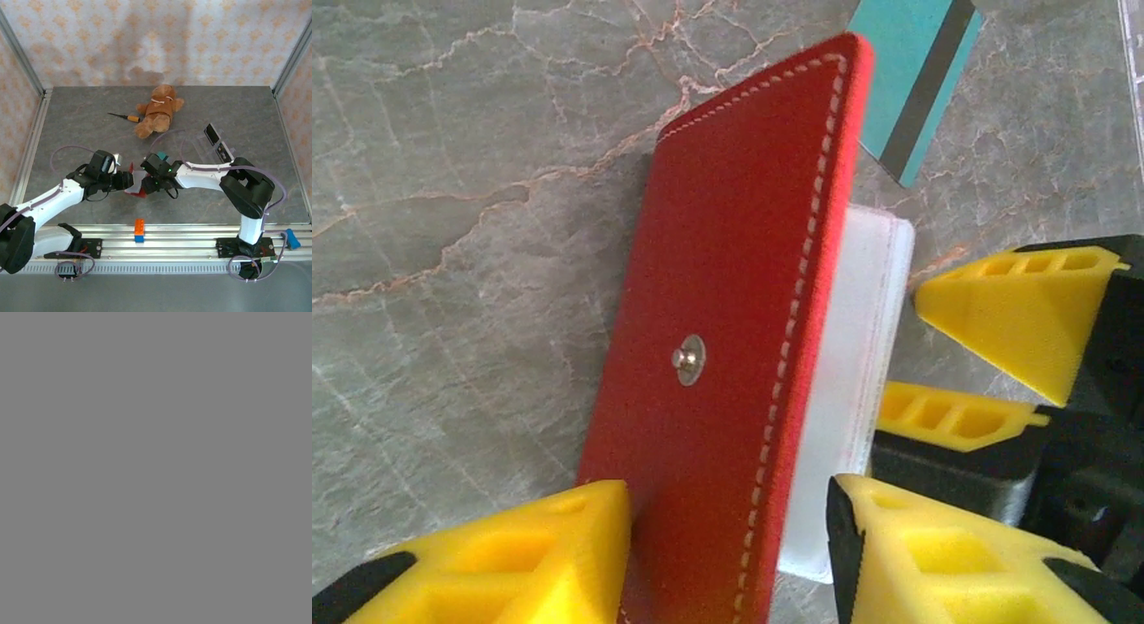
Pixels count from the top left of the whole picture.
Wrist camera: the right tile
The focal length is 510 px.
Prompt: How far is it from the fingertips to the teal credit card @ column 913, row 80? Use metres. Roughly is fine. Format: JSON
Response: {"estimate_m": 0.17}

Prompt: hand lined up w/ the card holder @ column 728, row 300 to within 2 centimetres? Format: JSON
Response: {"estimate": false}

